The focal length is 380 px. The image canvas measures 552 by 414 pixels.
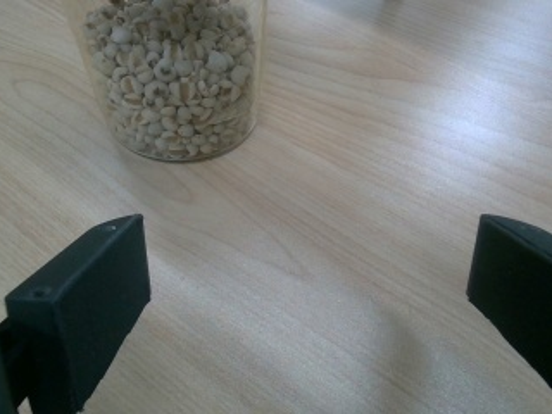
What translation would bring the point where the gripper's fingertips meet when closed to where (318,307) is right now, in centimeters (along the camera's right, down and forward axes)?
(0.4, 2.6, 0.8)

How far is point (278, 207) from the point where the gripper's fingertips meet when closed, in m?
0.031

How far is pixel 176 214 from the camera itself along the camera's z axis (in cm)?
13.7

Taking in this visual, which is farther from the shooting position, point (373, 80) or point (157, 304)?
point (373, 80)

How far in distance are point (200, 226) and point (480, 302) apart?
90 mm

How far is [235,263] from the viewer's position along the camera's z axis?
5.01 inches

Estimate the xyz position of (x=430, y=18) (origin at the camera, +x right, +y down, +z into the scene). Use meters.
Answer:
(0.095, -0.117, 0.230)

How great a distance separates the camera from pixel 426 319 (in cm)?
12.0

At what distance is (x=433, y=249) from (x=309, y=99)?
9.0 centimetres

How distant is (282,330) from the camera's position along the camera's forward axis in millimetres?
115

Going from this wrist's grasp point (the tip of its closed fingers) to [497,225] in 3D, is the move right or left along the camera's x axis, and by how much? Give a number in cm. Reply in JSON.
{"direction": "right", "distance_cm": 4.1}

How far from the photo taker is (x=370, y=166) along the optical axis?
15.7cm

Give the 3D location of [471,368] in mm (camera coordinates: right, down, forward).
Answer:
(59, 49, 112)

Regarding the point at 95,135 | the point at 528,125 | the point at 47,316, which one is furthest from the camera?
the point at 528,125

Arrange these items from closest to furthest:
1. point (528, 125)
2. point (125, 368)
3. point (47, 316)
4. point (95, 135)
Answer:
point (47, 316)
point (125, 368)
point (95, 135)
point (528, 125)

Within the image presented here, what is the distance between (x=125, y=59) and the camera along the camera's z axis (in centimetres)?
11.9

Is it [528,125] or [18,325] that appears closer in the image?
[18,325]

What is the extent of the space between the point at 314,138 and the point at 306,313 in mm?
79

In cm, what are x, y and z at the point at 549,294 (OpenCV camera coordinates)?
(5.2, 1.7, 7.1)

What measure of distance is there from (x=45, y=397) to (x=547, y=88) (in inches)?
9.79

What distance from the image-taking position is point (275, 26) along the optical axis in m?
0.210

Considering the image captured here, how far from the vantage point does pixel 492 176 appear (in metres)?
0.159

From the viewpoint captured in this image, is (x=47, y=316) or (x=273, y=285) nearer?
(x=47, y=316)

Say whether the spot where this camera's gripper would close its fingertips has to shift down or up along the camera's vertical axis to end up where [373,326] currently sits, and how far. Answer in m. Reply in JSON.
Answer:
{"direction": "down", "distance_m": 0.031}

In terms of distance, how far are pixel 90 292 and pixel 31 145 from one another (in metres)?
0.115

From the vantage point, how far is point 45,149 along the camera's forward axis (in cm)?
15.1

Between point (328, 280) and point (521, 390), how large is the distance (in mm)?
64
